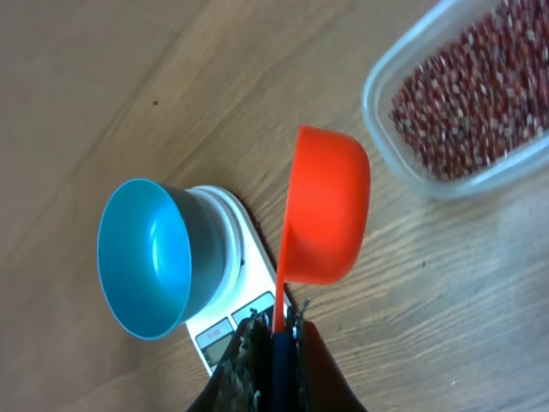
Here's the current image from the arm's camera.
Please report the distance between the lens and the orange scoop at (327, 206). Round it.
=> around 12 cm
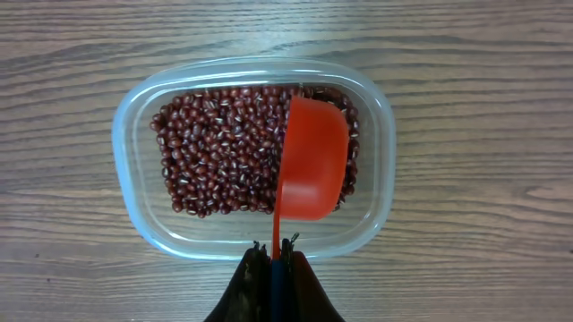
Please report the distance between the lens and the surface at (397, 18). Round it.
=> around 21 cm
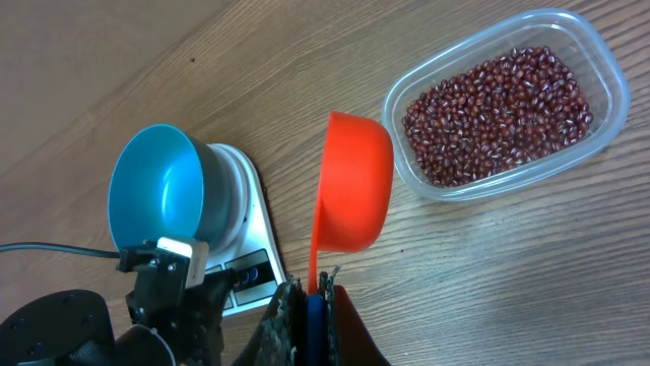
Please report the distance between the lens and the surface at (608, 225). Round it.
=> around 26 cm
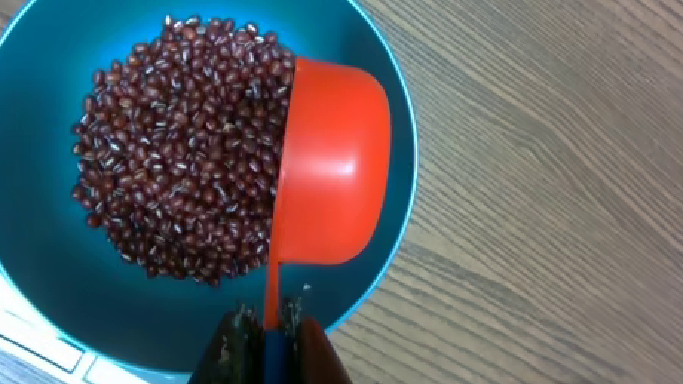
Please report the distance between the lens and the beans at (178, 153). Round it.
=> around 21 cm
